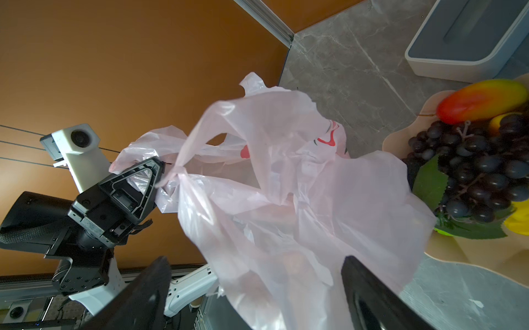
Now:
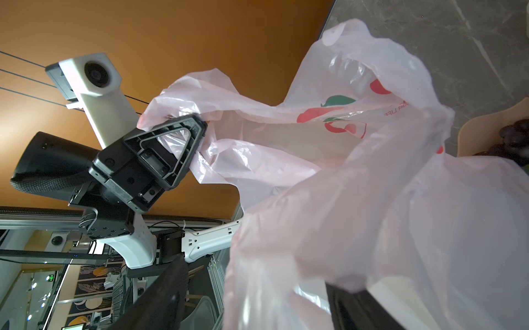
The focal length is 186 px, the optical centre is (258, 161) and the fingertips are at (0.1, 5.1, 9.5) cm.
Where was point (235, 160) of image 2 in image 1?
[190, 190]
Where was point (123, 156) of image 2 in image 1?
[98, 197]
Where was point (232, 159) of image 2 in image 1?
[188, 189]
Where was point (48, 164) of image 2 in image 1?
[30, 217]
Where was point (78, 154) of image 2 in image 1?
[58, 206]
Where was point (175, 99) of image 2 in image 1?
[140, 148]
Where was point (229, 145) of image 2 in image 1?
[184, 179]
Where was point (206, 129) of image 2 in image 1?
[164, 167]
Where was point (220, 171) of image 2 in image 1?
[179, 200]
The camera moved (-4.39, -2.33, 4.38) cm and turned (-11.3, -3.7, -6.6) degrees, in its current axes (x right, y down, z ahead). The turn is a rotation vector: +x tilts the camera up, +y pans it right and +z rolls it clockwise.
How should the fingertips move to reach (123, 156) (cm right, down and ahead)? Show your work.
Match in image 1: (98, 197)
Lens distortion: small, but non-square pixels can throw off triangulation
Depth by eye ≈ 18.3 cm
Right of the camera = (x − centre x) × depth ÷ focal length = (123 − 258) × 18.3 ÷ 186 = -13.3 cm
Down from the camera = (y − centre y) × depth ÷ focal length = (156 − 161) × 18.3 ÷ 186 = -0.5 cm
From the fingertips = (right, down, depth) − fingertips = (-13.3, -0.5, 18.3) − (0.1, 5.1, 9.5) = (-13.4, -5.6, 8.8) cm
Would closing now pinch that exact spot? no
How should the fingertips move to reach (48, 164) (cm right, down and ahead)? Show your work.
Match in image 1: (30, 217)
Lens distortion: small, but non-square pixels can throw off triangulation
Depth by eye ≈ 20.9 cm
Right of the camera ≈ -23.8 cm
Down from the camera ≈ 0.4 cm
From the fingertips = (right, down, depth) − fingertips = (-23.8, 0.4, 20.9) − (0.1, 5.1, 9.5) = (-23.9, -4.7, 11.4) cm
Would closing now pinch that exact spot? no
